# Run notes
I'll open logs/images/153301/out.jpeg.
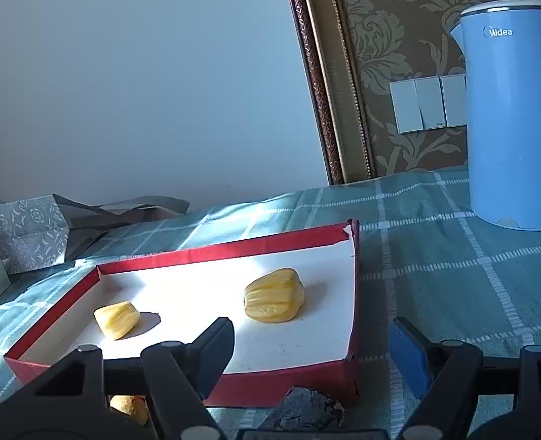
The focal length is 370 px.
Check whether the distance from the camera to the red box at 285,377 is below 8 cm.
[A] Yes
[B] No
[B] No
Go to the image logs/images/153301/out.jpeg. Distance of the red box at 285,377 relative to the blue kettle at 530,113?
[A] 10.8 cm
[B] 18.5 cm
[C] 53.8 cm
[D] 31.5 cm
[D] 31.5 cm
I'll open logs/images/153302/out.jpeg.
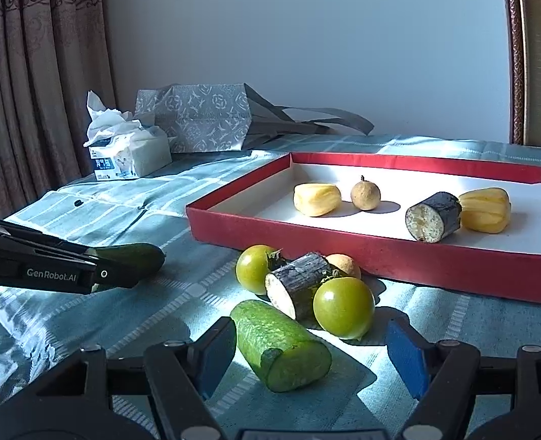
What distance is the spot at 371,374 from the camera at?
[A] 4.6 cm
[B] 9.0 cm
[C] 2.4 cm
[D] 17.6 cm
[D] 17.6 cm
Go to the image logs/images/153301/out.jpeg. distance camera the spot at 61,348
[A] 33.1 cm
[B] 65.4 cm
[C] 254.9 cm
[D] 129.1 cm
[A] 33.1 cm
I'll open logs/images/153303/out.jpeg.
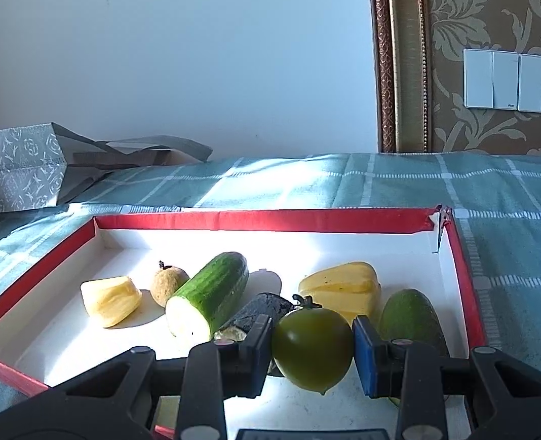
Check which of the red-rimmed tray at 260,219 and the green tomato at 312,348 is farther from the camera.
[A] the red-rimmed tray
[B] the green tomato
[A] the red-rimmed tray
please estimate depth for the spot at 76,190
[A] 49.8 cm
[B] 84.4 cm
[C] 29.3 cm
[A] 49.8 cm
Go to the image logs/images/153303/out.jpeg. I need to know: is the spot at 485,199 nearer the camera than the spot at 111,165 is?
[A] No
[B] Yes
[B] Yes
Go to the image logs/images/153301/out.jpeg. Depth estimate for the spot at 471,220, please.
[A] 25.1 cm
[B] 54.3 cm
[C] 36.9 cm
[C] 36.9 cm
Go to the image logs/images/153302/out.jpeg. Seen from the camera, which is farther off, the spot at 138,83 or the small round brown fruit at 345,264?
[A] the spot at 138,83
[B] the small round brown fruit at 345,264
[A] the spot at 138,83
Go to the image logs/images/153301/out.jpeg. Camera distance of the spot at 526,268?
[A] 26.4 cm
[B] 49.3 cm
[A] 26.4 cm
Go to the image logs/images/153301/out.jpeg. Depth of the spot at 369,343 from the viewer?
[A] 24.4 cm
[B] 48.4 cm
[A] 24.4 cm
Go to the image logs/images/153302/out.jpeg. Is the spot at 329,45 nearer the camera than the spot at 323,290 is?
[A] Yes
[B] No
[B] No
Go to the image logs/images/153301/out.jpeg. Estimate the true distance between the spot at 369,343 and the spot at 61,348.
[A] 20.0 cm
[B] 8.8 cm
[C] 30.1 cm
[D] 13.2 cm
[C] 30.1 cm
